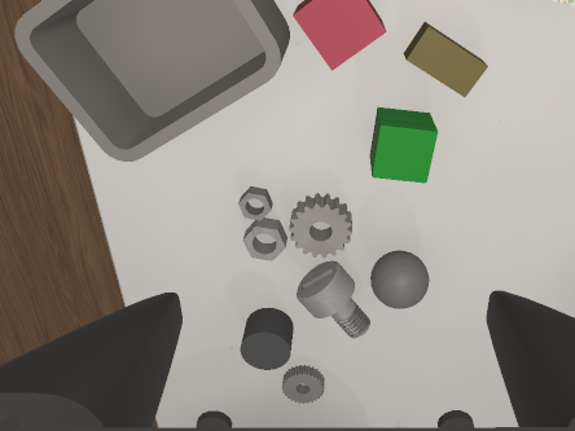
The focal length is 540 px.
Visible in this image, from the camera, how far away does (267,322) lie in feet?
1.310

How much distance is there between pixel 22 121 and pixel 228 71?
3.364ft

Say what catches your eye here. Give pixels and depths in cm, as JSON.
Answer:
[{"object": "cube", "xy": [403, 145], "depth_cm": 30.6}, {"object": "block", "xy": [339, 20], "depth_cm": 27.4}, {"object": "bin", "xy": [157, 33], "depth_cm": 31.8}, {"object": "nut", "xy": [251, 210], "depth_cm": 36.8}, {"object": "ball", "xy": [399, 280], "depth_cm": 34.8}, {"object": "gear", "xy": [320, 237], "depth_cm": 36.7}]

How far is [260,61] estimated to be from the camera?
29.1 cm

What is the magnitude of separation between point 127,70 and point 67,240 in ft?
3.630

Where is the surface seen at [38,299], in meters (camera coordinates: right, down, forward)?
(-0.639, 0.217, 1.440)

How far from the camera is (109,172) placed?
0.369m

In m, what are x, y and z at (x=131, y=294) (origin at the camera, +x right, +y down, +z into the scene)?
(-0.118, 0.060, 0.419)

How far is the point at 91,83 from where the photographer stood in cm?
30.6

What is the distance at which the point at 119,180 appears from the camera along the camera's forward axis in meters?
0.371

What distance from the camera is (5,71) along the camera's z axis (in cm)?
114.5

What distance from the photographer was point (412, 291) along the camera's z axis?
349 millimetres

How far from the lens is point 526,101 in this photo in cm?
31.9

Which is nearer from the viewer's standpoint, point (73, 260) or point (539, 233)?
point (539, 233)

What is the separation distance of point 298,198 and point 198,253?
3.38 inches

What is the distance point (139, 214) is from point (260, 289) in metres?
0.103
